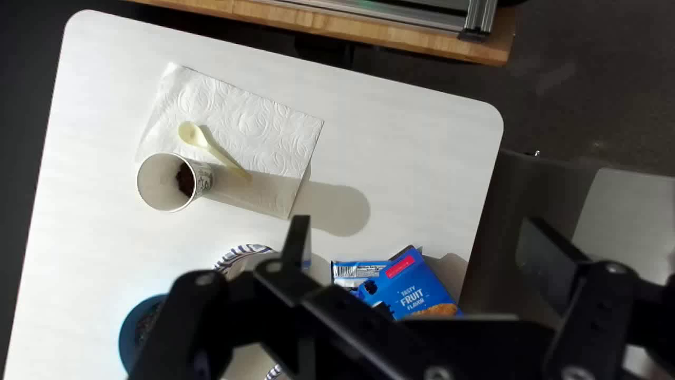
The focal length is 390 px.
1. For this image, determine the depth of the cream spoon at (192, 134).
66.1 centimetres
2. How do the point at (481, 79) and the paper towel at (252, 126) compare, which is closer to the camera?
the paper towel at (252, 126)
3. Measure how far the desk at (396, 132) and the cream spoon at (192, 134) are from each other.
34.6 centimetres
